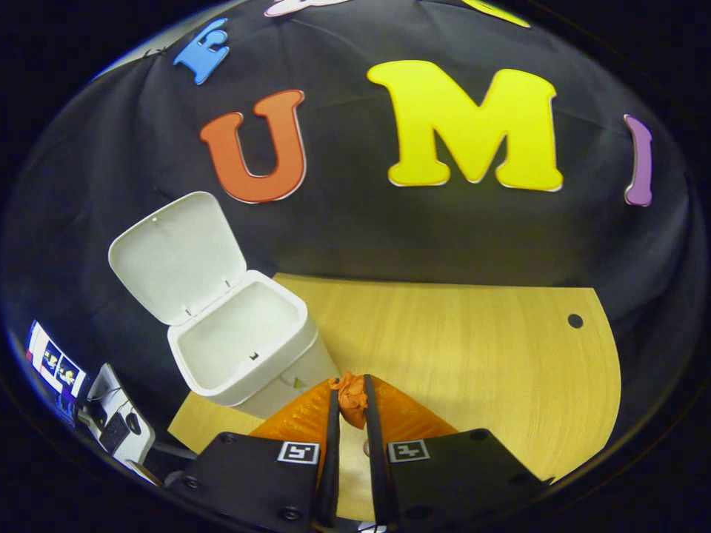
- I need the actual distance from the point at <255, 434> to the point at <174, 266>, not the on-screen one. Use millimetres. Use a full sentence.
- distance from the point at <255, 434> to the point at <174, 266> is roughly 334 millimeters
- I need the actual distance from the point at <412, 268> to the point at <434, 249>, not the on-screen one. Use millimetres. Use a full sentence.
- distance from the point at <412, 268> to the point at <434, 249> is roughly 99 millimeters
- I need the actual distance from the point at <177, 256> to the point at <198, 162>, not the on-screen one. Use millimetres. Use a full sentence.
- distance from the point at <177, 256> to the point at <198, 162> is roughly 439 millimeters
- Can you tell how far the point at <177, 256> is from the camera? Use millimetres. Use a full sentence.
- From where the picture was taken, the point at <177, 256> is about 289 millimeters away.
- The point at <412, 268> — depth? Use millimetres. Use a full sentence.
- Relative to the camera, the point at <412, 268> sits at a depth of 625 millimeters.
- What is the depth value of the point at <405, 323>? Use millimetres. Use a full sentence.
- As far as I can tell, the point at <405, 323> is 571 millimeters from the camera.
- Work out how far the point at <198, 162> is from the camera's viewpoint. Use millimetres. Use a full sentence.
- The point at <198, 162> appears at a camera distance of 516 millimeters.
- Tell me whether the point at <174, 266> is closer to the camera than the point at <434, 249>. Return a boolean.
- true
